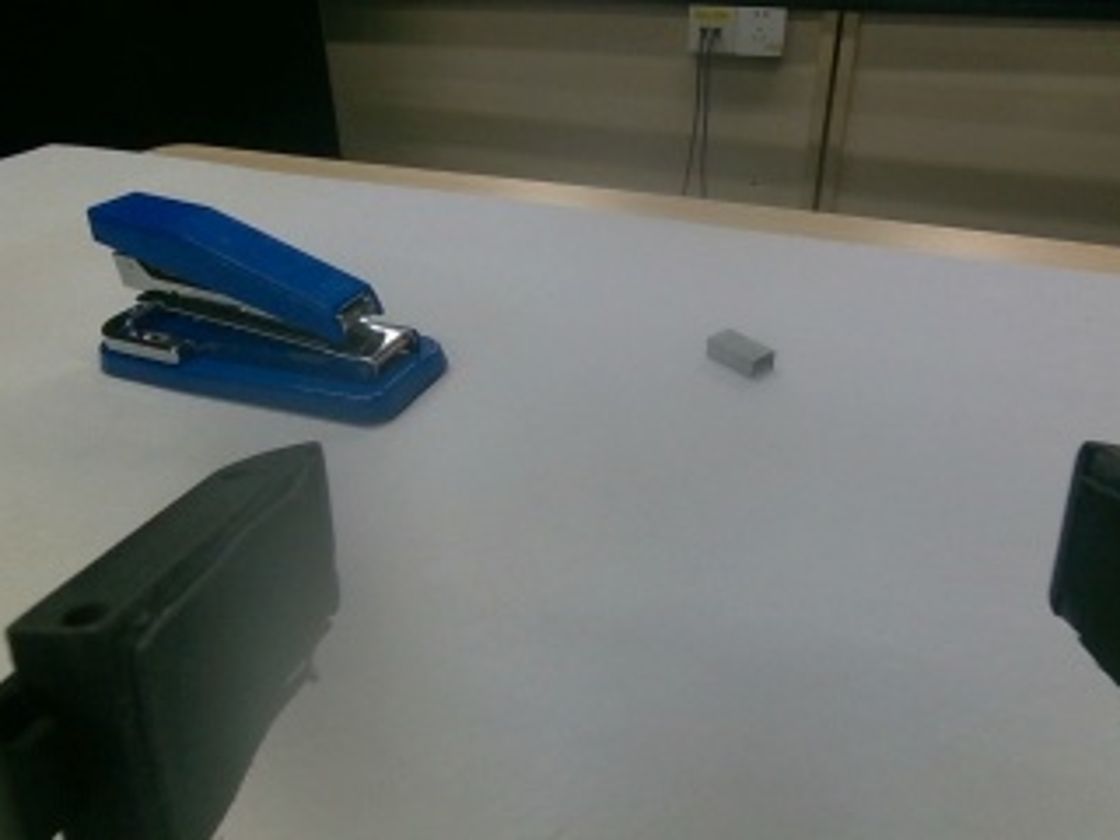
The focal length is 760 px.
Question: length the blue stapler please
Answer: 127 mm.

